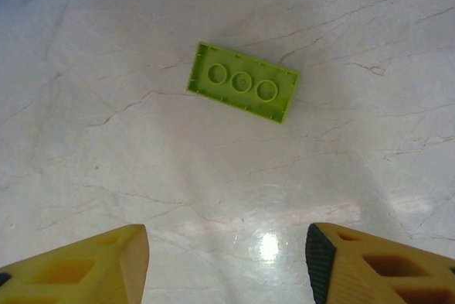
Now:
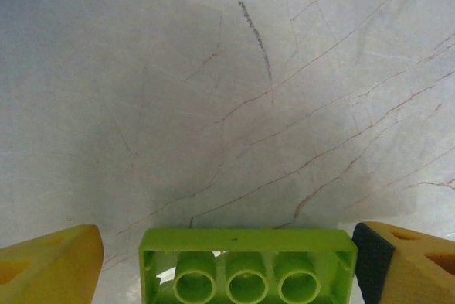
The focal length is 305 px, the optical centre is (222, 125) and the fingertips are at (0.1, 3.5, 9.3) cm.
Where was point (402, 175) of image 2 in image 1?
[344, 55]
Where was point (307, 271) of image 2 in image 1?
[273, 82]
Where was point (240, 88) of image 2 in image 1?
out of view
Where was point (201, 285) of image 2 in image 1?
[220, 75]
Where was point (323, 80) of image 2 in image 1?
out of view
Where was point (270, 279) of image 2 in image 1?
[253, 81]
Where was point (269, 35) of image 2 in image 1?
out of view
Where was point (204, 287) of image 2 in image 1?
[221, 77]
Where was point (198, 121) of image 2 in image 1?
out of view
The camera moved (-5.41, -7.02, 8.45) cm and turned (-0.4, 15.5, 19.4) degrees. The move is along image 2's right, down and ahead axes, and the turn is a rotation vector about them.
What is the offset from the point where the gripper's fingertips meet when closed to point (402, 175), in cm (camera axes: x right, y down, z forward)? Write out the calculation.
In image 1: (344, 55)
Lens distortion: small
With the camera's turn undone = (344, 55) rotated by (0.4, -15.5, -19.4) degrees = (229, 36)
Disparity in x = 229 - 402 = -173 px
Pixels from centre = 229 - 222 = 7 px
Depth = (focal length * move right - pixels from centre * move ahead) / disparity = (305 * (-5.41) - 7 * 8.45) / (-173) = (-1650.05 - 59.15) / (-173) = -1709.2 / (-173) = 9.9 cm
Right of the camera = (x - centre x) * depth / focal length = (402 - 222) * 9.9 / 305 = 5.8 cm
Down from the camera = (y - centre y) * depth / focal length = (175 - 125) * 9.9 / 305 = 1.6 cm
Offset = (right, down, depth) - fingertips = (5.8, 1.6, 9.9) - (0.1, 3.5, 9.3) = (5.7, -1.9, 0.6) cm
Between the fingers? no
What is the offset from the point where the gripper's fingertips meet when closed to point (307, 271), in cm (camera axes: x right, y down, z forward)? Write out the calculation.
In image 1: (273, 82)
Lens distortion: small
With the camera's turn undone = (273, 82) rotated by (0.4, -15.5, -19.4) degrees = (174, 79)
Disparity in y = 79 - 271 = -192 px
Pixels from centre = 79 - 125 = -46 px
Depth = (focal length * move down - pixels from centre * move ahead) / disparity = (305 * (-7.02) - (-46) * 8.45) / (-192) = (-2141.1 - (-388.7)) / (-192) = -1752.4 / (-192) = 9.1 cm
Right of the camera = (x - centre x) * depth / focal length = (307 - 222) * 9.1 / 305 = 2.5 cm
Down from the camera = (y - centre y) * depth / focal length = (271 - 125) * 9.1 / 305 = 4.4 cm
Offset = (right, down, depth) - fingertips = (2.5, 4.4, 9.1) - (0.1, 3.5, 9.3) = (2.4, 0.9, -0.2) cm
Between the fingers? maybe
